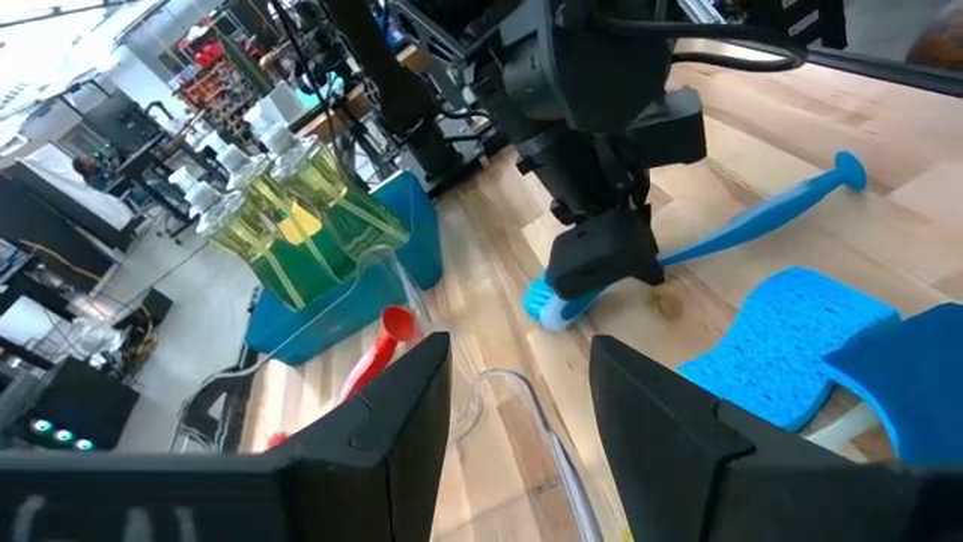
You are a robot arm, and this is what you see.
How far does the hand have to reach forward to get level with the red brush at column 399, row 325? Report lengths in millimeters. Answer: about 212 millimeters
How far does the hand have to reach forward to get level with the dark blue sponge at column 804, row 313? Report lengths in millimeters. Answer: about 169 millimeters
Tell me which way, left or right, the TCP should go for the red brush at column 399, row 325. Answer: left
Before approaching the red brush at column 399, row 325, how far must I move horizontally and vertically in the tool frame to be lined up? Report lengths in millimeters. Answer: 71 millimeters to the left; 94 millimeters down
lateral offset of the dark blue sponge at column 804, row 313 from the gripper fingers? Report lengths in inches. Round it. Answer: 7 inches to the right
